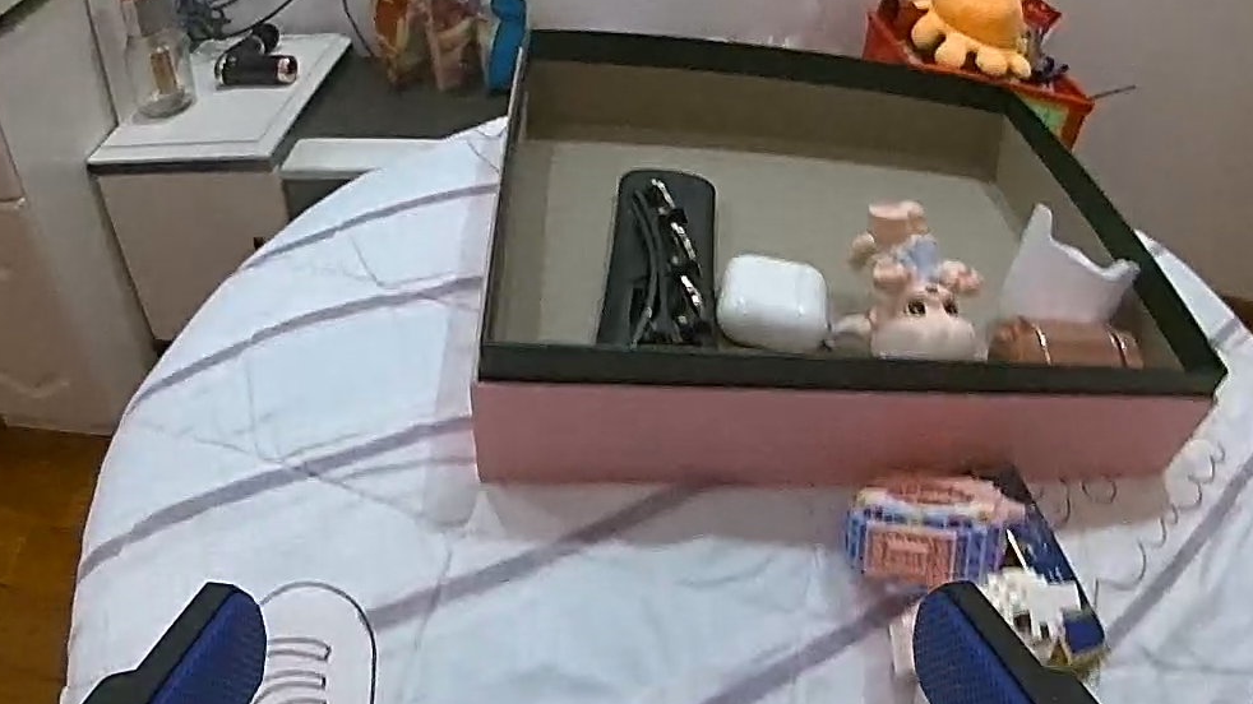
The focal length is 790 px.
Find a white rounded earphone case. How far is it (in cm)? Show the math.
Position in the image: (775, 305)
Edges: (718, 294), (829, 314)
Size in pixels = √((829 - 718)² + (314 - 294)²) = 113 px
Actual size ≈ 4.3 cm
Depth = focal length × actual size / size in pixels = 790 × 4.3 / 113 = 30.1 cm
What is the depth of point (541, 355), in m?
0.220
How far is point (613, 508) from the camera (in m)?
0.249
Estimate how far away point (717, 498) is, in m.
0.253
